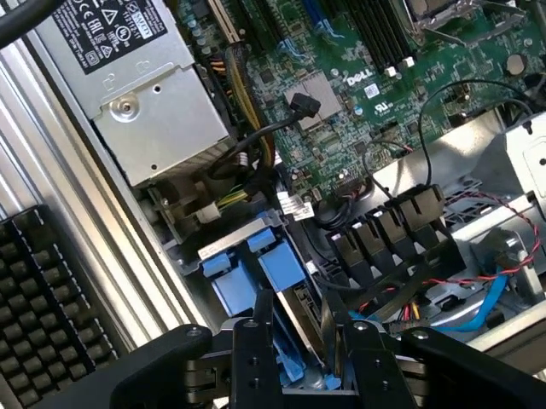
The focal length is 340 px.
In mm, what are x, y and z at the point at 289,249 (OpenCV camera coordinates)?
(11, 26, 210)

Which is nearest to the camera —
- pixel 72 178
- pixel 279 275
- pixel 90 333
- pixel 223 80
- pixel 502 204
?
pixel 279 275

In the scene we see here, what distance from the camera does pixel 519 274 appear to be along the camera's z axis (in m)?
0.225

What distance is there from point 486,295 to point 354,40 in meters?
0.260

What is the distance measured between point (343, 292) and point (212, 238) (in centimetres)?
11.5

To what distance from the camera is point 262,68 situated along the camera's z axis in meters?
0.330

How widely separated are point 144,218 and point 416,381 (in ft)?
0.499

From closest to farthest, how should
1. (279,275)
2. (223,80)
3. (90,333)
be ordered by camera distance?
(279,275)
(223,80)
(90,333)

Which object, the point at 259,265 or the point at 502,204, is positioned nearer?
the point at 259,265

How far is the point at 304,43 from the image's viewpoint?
0.331m

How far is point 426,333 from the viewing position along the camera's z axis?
0.104 m

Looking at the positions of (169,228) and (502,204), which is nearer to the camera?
(169,228)

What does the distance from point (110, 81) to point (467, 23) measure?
0.351 meters

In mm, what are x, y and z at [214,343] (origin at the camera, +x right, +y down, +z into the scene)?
(-18, 43, 105)

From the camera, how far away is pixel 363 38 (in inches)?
13.11

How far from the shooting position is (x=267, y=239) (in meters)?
0.203

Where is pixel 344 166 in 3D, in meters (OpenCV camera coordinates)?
(0.074, -0.043, 0.347)

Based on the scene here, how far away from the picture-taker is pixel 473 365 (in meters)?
0.087

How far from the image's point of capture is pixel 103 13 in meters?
0.177

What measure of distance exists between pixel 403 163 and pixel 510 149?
0.344ft

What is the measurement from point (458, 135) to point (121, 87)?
33.8 cm

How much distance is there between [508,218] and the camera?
279 mm

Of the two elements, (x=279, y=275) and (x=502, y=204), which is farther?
(x=502, y=204)
